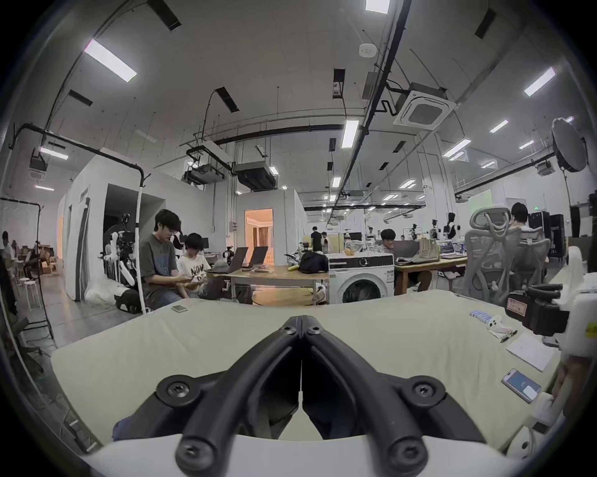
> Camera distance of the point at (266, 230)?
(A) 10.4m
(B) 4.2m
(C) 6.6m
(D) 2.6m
(C) 6.6m
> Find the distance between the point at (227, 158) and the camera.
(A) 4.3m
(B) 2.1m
(A) 4.3m
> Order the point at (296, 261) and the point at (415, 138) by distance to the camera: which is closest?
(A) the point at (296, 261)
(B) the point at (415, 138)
(A) the point at (296, 261)
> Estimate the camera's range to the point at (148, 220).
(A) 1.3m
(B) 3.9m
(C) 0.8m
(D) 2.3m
(B) 3.9m
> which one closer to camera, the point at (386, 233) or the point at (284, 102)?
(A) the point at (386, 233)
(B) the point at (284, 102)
(A) the point at (386, 233)
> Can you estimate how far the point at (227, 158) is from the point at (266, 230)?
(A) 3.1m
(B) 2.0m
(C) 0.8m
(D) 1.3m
(A) 3.1m
